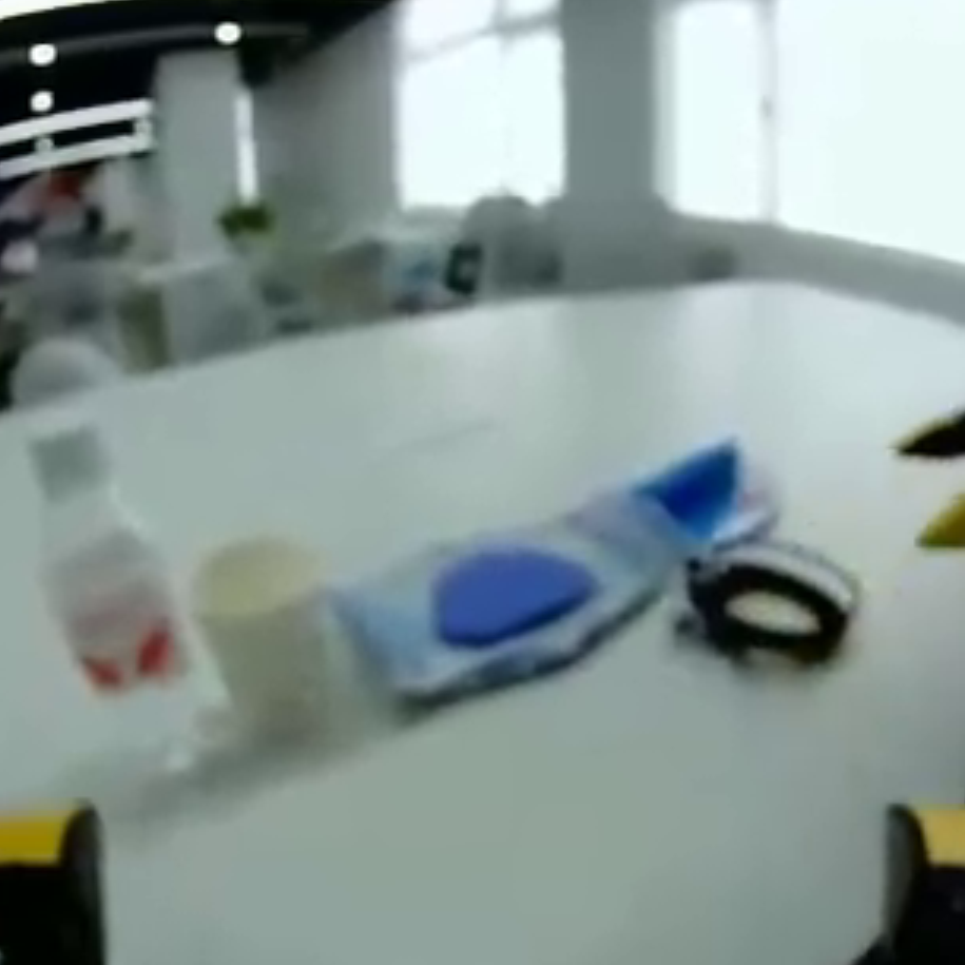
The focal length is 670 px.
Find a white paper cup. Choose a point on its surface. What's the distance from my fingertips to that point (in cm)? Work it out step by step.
Where the fingertips would meet: at (471, 793), depth ≈ 12.4 cm
White paper cup: at (257, 590), depth ≈ 31.0 cm
Ahead = object depth − fingertip depth = 31.0 − 12.4 = 18.6 cm
Right of the fingertips ≈ -10.6 cm
Down from the fingertips ≈ -2.3 cm
Distance = √(ahead² + right² + down²) = √(18.6² + (-10.6)² + (-2.3)²) = 21.5 cm
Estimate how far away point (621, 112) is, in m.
2.624
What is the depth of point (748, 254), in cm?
243.8
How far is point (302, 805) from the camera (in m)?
0.285
